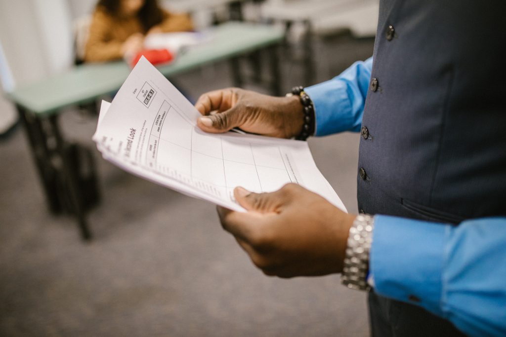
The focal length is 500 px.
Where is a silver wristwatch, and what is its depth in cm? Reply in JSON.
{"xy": [358, 253], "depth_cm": 41.4}
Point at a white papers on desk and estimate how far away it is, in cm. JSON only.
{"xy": [194, 152], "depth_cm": 49.3}
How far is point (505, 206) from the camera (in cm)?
43.4
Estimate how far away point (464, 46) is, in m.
0.419
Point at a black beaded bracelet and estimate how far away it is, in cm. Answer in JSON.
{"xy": [307, 113], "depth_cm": 60.3}
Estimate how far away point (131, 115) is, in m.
0.470
